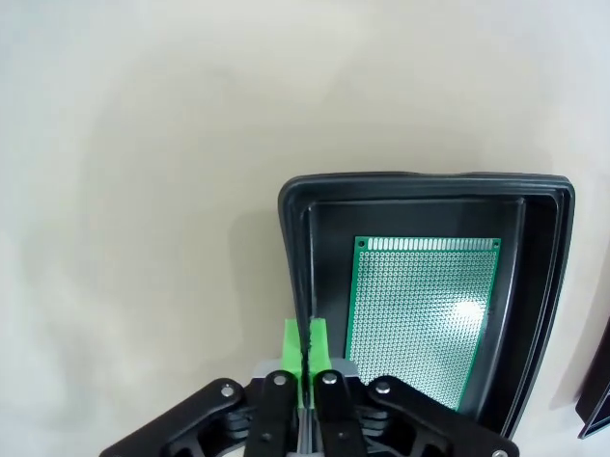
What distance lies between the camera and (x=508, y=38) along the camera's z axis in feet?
0.452

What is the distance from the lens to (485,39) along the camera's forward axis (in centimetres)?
13.8

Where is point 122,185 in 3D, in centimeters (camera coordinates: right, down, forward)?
(-8.6, -2.0, 14.8)

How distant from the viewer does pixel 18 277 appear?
155 millimetres

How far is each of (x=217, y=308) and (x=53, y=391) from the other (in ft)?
0.498

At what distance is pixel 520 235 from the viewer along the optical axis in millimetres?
162

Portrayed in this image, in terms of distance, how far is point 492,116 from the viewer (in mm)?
148

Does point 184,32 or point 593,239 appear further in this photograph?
point 593,239

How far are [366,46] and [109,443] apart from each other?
296 mm

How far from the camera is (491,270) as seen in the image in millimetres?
167

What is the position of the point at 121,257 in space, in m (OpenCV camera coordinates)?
(-0.091, 0.014, 0.156)

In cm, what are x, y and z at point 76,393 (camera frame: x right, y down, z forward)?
(-15.2, 10.9, 17.7)

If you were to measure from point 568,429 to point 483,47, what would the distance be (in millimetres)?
332

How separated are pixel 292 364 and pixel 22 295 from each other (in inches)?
6.81

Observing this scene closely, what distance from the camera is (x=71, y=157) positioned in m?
0.142

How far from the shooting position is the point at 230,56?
0.137m

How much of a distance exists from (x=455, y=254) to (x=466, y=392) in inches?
3.91

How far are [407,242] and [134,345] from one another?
0.507 feet

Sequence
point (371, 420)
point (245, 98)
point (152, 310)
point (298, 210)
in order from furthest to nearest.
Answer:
point (152, 310) → point (245, 98) → point (298, 210) → point (371, 420)

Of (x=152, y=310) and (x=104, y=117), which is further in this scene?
(x=152, y=310)

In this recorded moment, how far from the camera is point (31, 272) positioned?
0.155 m

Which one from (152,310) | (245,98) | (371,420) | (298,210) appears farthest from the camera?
(152,310)

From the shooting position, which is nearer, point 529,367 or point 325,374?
point 325,374
